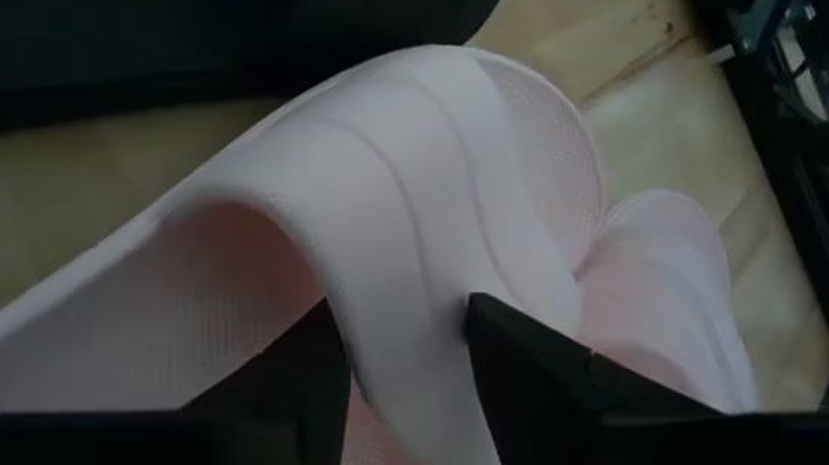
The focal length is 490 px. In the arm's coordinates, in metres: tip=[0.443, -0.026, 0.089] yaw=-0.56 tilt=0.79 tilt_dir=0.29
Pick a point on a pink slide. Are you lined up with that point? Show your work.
Pink slide: at (403, 194)
Going straight down, the gripper lands at: (410, 319)
Error right in the picture: about -0.010 m
Error up in the picture: about 0.025 m
Picture right, in the arm's axes = (cos(yaw), sin(yaw)) = (cos(-0.56), sin(-0.56)) = (0.847, -0.531)
Picture up, in the arm's axes = (-sin(yaw), cos(yaw)) = (0.531, 0.847)
Move = error right * picture right + error up * picture up = -0.010 * (0.847, -0.531) + 0.025 * (0.531, 0.847) = (0.005, 0.026) m
Target = tip + move = (0.443, -0.026) + (0.005, 0.026) = (0.448, 0.000) m
Length of the move = sqrt(0.005^2 + 0.026^2) = 0.026 m
Lined up (within 0.02 m)? 0.026 >= 0.02, so no
